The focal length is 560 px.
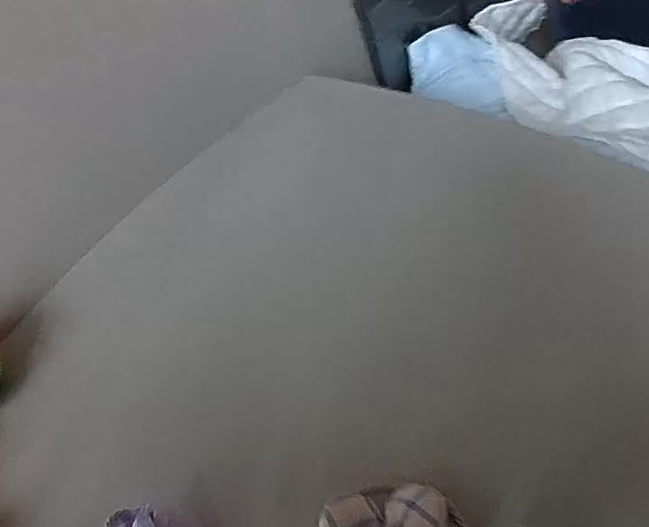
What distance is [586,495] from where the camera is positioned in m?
0.115

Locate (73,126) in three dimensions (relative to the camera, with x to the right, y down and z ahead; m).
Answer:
(-0.115, -0.069, 0.235)

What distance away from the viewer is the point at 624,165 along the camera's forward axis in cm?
18.9

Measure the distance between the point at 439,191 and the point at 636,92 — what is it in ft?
0.494

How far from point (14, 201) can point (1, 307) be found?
51mm

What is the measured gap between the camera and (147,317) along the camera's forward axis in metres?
0.210

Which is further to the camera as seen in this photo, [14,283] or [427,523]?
[14,283]

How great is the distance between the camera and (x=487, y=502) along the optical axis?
4.82 inches

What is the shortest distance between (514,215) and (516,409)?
75 millimetres

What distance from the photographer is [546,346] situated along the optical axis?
0.482 ft

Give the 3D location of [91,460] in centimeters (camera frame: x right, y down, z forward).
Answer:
(-8.3, 6.3, 17.3)

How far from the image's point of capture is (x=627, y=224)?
16.9 centimetres

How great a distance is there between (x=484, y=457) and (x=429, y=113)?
0.539 feet

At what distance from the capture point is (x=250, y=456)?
6.05 inches

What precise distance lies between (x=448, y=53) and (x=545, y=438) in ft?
0.871

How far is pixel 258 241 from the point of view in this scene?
8.57 inches

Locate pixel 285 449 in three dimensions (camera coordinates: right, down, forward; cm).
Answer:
(-1.2, 5.2, 15.1)

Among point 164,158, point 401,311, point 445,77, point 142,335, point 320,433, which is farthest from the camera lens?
point 445,77

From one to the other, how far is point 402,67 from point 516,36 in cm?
8.8

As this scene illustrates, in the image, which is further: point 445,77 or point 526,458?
point 445,77

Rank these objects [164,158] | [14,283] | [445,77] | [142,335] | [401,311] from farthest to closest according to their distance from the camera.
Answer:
[445,77]
[164,158]
[14,283]
[142,335]
[401,311]

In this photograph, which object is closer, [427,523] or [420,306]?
[427,523]

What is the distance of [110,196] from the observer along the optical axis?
26.0 centimetres
